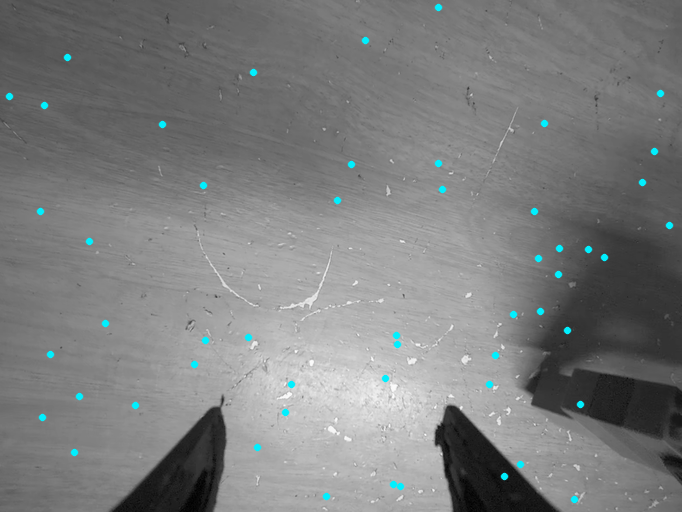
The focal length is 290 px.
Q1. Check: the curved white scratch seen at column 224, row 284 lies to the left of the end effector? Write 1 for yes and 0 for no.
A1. 1

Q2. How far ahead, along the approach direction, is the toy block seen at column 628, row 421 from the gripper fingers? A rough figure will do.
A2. 62 mm

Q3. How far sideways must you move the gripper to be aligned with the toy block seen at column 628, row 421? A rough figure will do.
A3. Right by 199 mm

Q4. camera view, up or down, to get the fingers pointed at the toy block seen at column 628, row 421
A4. Down

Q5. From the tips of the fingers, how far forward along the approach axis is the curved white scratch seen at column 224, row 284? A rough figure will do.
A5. 117 mm

